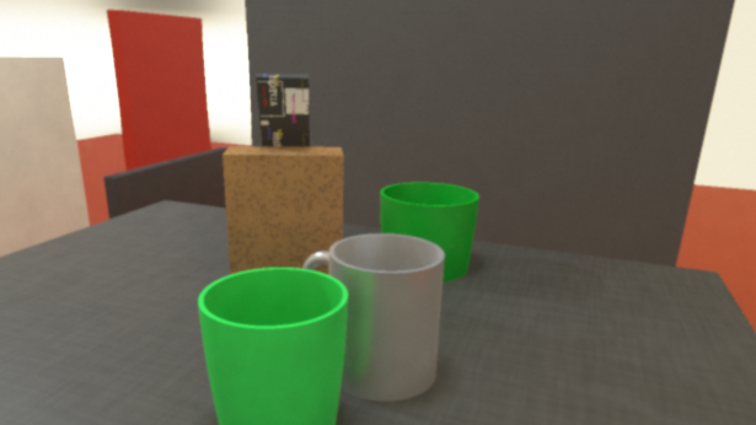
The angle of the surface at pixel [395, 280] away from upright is 0 degrees.
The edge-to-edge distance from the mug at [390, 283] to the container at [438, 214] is 13.2 centimeters.
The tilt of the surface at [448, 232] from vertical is 3 degrees.
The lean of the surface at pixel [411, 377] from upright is 0 degrees.
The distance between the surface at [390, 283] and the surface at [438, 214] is 21.3 centimeters.
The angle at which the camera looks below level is 16 degrees.
